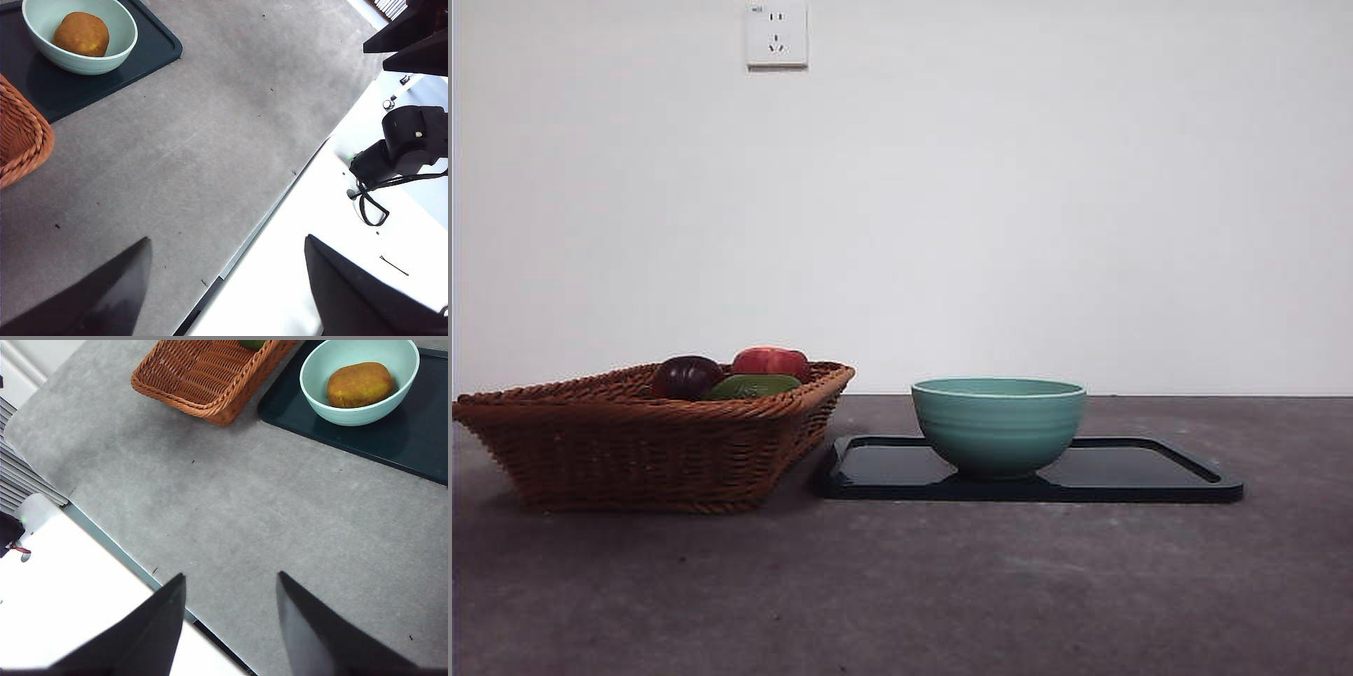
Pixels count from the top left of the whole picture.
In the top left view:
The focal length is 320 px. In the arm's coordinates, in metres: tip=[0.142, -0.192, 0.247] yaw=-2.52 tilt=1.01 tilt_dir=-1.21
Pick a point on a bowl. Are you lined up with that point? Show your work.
Bowl: at (106, 62)
Going straight down, the gripper lands at: (137, 328)
Gap right in the image ≈ -0.086 m
Gap up in the image ≈ 0.252 m
Image right, in the arm's axes = (cos(yaw), sin(yaw)) = (cos(-2.52), sin(-2.52)) = (-0.813, -0.582)
Image up, in the arm's axes = (-sin(yaw), cos(yaw)) = (0.582, -0.813)
Move = gap right · image right + gap up · image up = -0.086 · (-0.813, -0.582) + 0.252 · (0.582, -0.813) = (0.217, -0.155) m
Target = tip + move = (0.142, -0.192) + (0.217, -0.155) = (0.359, -0.347) m
Distance to move = √(0.217² + (-0.155)²) = 0.267 m
Lined up (within 0.02 m)? 0.267 ≥ 0.02, so no
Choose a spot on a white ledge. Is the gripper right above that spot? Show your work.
White ledge: at (336, 231)
Going straight down, the gripper lands at: (137, 328)
Gap right in the image ≈ 0.262 m
Gap up in the image ≈ 0.139 m
Image right, in the arm's axes = (cos(yaw), sin(yaw)) = (cos(-2.52), sin(-2.52)) = (-0.813, -0.582)
Image up, in the arm's axes = (-sin(yaw), cos(yaw)) = (0.582, -0.813)
Move = gap right · image right + gap up · image up = 0.262 · (-0.813, -0.582) + 0.139 · (0.582, -0.813) = (-0.132, -0.265) m
Target = tip + move = (0.142, -0.192) + (-0.132, -0.265) = (0.010, -0.457) m
Distance to move = √((-0.132)² + (-0.265)²) = 0.296 m
Lined up (within 0.02 m)? 0.296 ≥ 0.02, so no
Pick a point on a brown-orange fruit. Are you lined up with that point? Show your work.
Brown-orange fruit: at (81, 34)
Going straight down, the gripper lands at: (137, 328)
Gap right in the image ≈ -0.120 m
Gap up in the image ≈ 0.288 m
Image right, in the arm's axes = (cos(yaw), sin(yaw)) = (cos(-2.52), sin(-2.52)) = (-0.813, -0.582)
Image up, in the arm's axes = (-sin(yaw), cos(yaw)) = (0.582, -0.813)
Move = gap right · image right + gap up · image up = -0.120 · (-0.813, -0.582) + 0.288 · (0.582, -0.813) = (0.265, -0.164) m
Target = tip + move = (0.142, -0.192) + (0.265, -0.164) = (0.407, -0.356) m
Distance to move = √(0.265² + (-0.164)²) = 0.312 m
Lined up (within 0.02 m)? 0.312 ≥ 0.02, so no
